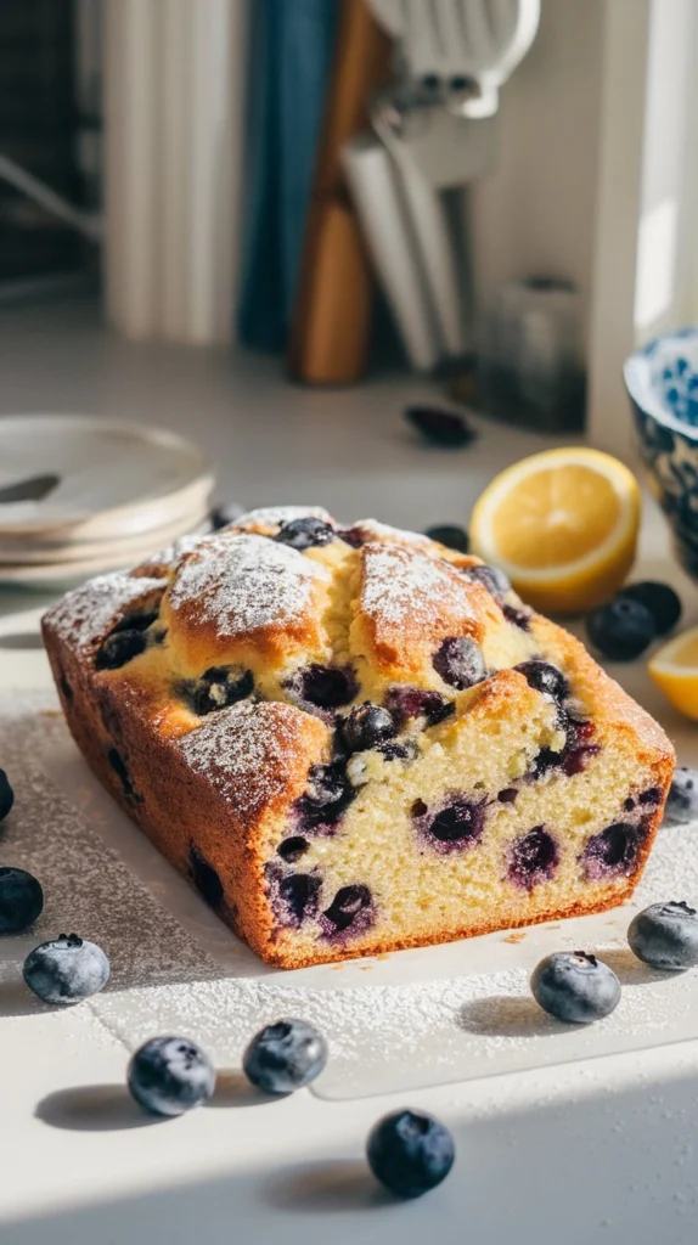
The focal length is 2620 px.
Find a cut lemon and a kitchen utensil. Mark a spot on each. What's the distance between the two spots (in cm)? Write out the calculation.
Cut lemon: pixel (559, 527), depth: about 80.6 cm
Kitchen utensil: pixel (392, 246), depth: about 100.4 cm
Gap in the image plane: about 12.5 cm
Depth gap = 100.4 - 80.6 = 19.8 cm
Straight-line distance = sqrt(gap in the image plane^2 + depth gap^2) = sqrt(12.5^2 + 19.8^2) = 23.4 cm
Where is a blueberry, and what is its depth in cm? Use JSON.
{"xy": [410, 1153], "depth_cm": 53.1}
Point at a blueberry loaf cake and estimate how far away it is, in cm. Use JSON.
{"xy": [358, 737], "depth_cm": 61.3}
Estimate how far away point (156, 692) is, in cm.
64.9
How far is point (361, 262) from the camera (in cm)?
102.5
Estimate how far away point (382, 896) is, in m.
0.616
